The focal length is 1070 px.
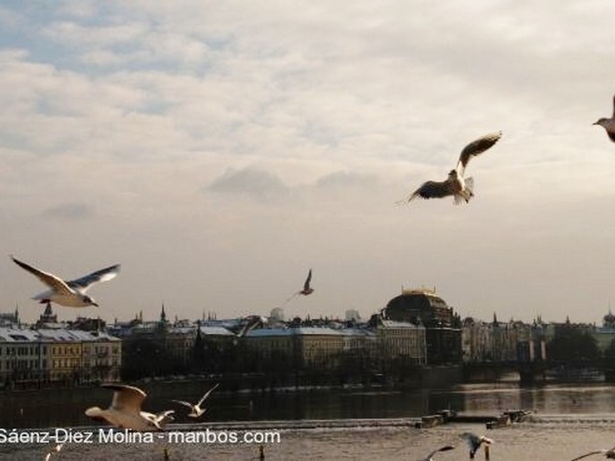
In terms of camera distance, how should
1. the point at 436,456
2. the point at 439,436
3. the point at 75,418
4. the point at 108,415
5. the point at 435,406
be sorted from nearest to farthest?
the point at 108,415 < the point at 436,456 < the point at 439,436 < the point at 75,418 < the point at 435,406

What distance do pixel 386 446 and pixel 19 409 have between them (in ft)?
114

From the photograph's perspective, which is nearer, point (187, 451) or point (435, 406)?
point (187, 451)

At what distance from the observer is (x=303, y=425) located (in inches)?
2142

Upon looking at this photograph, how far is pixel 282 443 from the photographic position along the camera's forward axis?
1815 inches

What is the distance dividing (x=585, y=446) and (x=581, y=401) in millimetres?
34488

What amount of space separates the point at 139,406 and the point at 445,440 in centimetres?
3481

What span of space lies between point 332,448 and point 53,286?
33837 millimetres

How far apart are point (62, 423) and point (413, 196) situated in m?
50.3

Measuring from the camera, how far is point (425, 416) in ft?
199

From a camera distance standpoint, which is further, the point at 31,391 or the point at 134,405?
the point at 31,391

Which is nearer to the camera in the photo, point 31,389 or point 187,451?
point 187,451

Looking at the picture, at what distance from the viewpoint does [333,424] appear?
180ft

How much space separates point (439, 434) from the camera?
162 ft

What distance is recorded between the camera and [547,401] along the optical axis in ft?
253

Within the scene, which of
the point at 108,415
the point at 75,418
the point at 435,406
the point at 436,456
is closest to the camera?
the point at 108,415

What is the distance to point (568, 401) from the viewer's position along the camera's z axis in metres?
75.0

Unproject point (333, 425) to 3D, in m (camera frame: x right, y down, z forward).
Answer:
(1.32, 9.81, 53.81)

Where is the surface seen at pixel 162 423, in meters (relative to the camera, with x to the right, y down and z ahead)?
(-2.27, 3.02, 16.77)

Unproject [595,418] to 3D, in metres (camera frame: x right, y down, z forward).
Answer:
(14.66, 9.58, 54.49)

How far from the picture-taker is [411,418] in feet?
193

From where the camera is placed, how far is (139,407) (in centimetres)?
1342

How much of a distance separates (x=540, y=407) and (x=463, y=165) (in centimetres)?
5979
